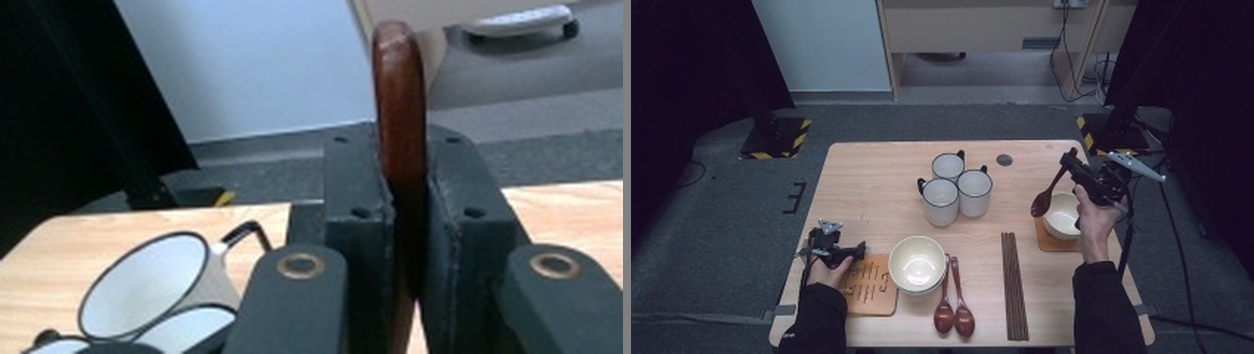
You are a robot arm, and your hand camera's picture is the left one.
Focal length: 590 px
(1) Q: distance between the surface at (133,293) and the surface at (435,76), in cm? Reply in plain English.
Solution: Taking depth into account, the surface at (133,293) and the surface at (435,76) are 166.6 cm apart.
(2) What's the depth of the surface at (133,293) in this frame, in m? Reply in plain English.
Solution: The z-distance from the camera to the surface at (133,293) is 0.394 m.
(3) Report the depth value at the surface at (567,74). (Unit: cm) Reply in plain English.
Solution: The camera sees the surface at (567,74) at a depth of 162.9 cm.
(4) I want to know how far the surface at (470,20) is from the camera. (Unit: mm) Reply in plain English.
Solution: Along the camera's viewing axis, the surface at (470,20) is 1429 mm out.
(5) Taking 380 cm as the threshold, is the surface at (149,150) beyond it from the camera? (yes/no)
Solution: no
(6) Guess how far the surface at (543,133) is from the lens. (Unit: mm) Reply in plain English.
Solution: The distance between the lens and the surface at (543,133) is 1453 mm.
